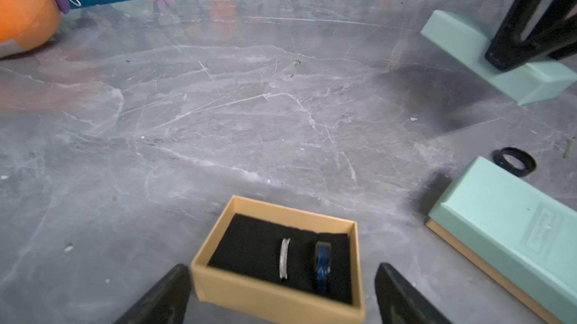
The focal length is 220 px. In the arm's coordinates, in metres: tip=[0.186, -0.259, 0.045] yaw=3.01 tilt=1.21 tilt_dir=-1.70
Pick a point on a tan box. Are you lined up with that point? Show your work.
Tan box: pixel (321, 317)
Going straight down, the gripper lands at: (287, 283)
Offset right in the image ≈ 0.016 m
Offset up in the image ≈ -0.012 m
Image right, in the arm's axes = (cos(yaw), sin(yaw)) = (cos(3.01), sin(3.01)) = (-0.991, 0.131)
Image up, in the arm's axes = (-sin(yaw), cos(yaw)) = (-0.131, -0.991)
Move = offset right × image right + offset up × image up = 0.016 × (-0.991, 0.131) + (-0.012) × (-0.131, -0.991) = (-0.014, 0.014) m
Target = tip + move = (0.186, -0.259) + (-0.014, 0.014) = (0.172, -0.245) m
Length of the move = √((-0.014)² + 0.014²) = 0.01980 m
Lined up (within 0.02 m)? 0.01980 < 0.02, so yes
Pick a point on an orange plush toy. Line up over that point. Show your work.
Orange plush toy: pixel (31, 10)
Going straight down, the gripper lands at: (287, 283)
Offset right in the image ≈ -0.317 m
Offset up in the image ≈ 0.281 m
Image right, in the arm's axes = (cos(yaw), sin(yaw)) = (cos(3.01), sin(3.01)) = (-0.991, 0.131)
Image up, in the arm's axes = (-sin(yaw), cos(yaw)) = (-0.131, -0.991)
Move = offset right × image right + offset up × image up = -0.317 × (-0.991, 0.131) + 0.281 × (-0.131, -0.991) = (0.277, -0.320) m
Target = tip + move = (0.186, -0.259) + (0.277, -0.320) = (0.463, -0.579) m
Length of the move = √(0.277² + (-0.320)²) = 0.423 m
Lined up to begin with (within 0.02 m)? 0.423 ≥ 0.02, so no
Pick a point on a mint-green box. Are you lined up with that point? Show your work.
Mint-green box: pixel (540, 243)
Going straight down, the gripper lands at: (287, 283)
Offset right in the image ≈ 0.129 m
Offset up in the image ≈ 0.015 m
Image right, in the arm's axes = (cos(yaw), sin(yaw)) = (cos(3.01), sin(3.01)) = (-0.991, 0.131)
Image up, in the arm's axes = (-sin(yaw), cos(yaw)) = (-0.131, -0.991)
Move = offset right × image right + offset up × image up = 0.129 × (-0.991, 0.131) + 0.015 × (-0.131, -0.991) = (-0.130, 0.002) m
Target = tip + move = (0.186, -0.259) + (-0.130, 0.002) = (0.056, -0.257) m
Length of the move = √((-0.130)² + 0.002²) = 0.130 m
Lined up (within 0.02 m)? 0.130 ≥ 0.02, so no
